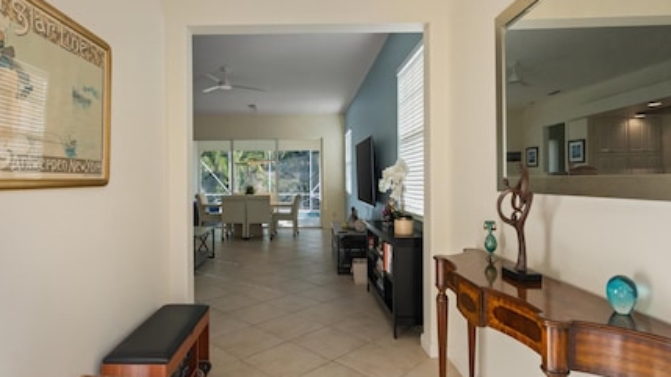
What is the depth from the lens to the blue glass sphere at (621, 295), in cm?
106.2
